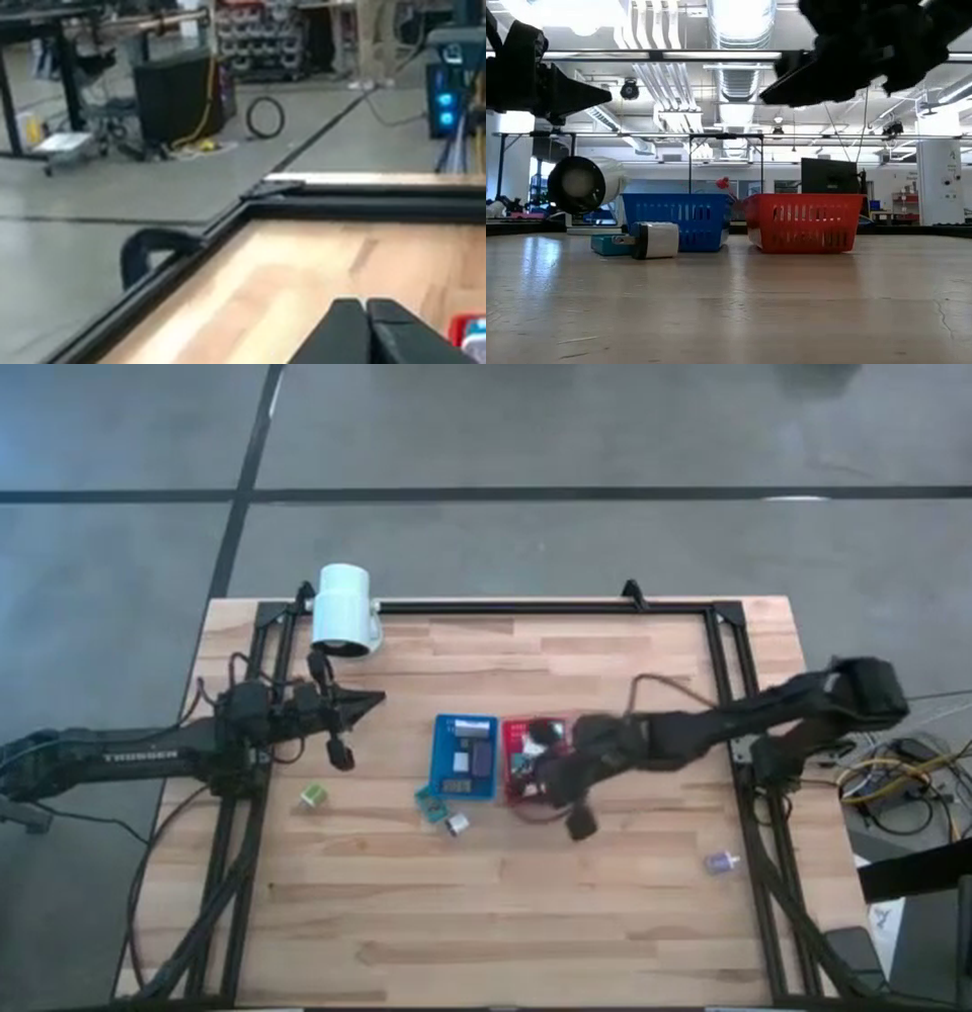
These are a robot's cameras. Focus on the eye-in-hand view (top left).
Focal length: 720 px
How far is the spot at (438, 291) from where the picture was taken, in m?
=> 0.57 meters
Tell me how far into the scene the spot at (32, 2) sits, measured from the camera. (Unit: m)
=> 3.81 meters
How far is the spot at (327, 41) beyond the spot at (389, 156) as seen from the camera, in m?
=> 1.76 meters
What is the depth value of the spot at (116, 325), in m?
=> 0.56 meters
